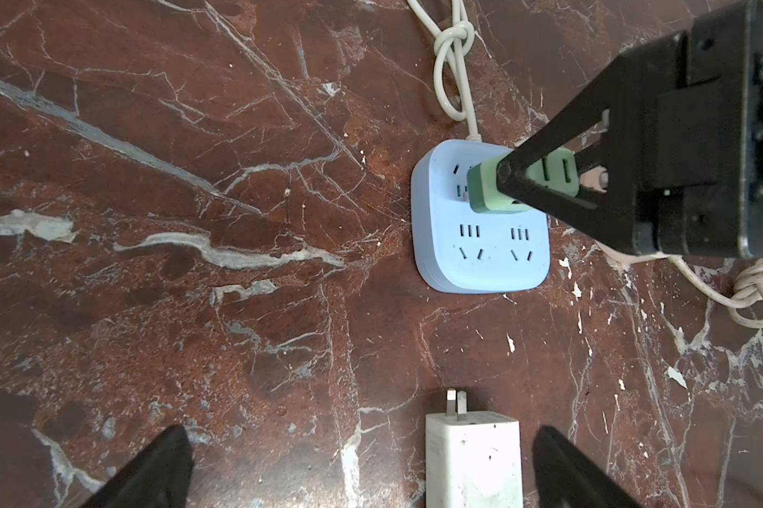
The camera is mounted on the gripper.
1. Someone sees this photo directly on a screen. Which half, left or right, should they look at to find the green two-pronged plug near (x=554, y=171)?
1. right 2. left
1. right
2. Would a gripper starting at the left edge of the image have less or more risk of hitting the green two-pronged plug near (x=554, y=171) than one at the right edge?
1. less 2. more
1. less
